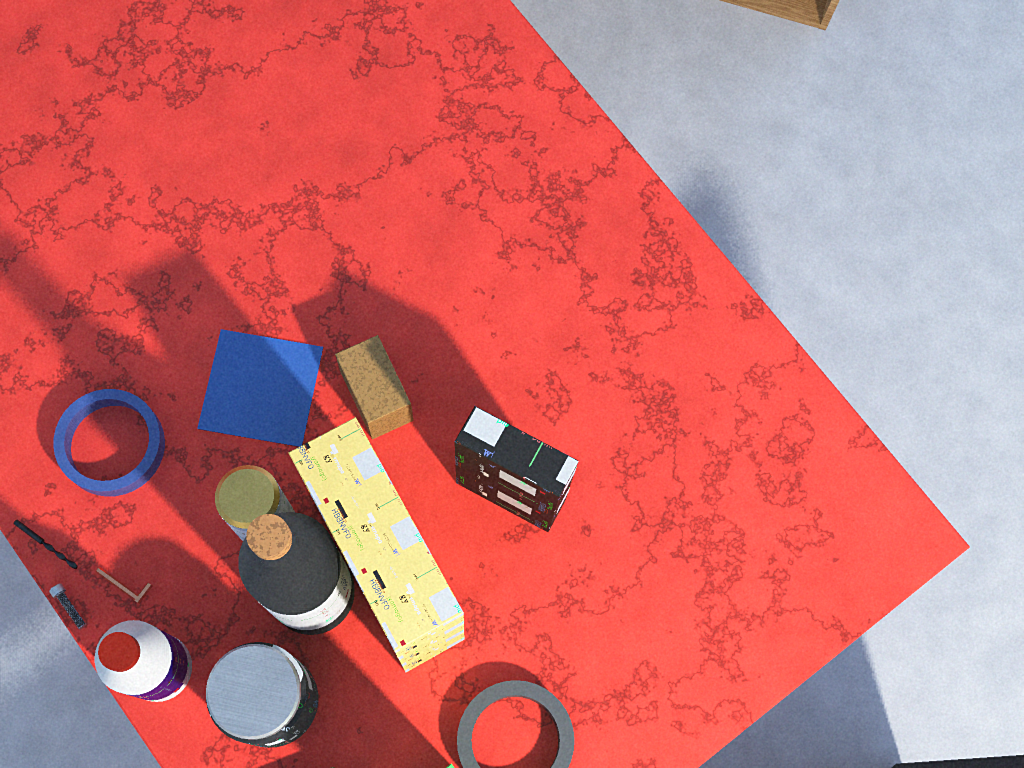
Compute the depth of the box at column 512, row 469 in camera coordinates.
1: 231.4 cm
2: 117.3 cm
2
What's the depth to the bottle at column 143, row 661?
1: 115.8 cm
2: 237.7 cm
1
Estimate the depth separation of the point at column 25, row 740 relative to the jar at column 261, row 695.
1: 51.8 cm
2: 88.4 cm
2
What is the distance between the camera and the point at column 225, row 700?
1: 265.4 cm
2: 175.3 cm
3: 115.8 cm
3
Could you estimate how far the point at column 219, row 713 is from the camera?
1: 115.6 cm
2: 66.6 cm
1
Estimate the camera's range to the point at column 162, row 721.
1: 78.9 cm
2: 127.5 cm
2
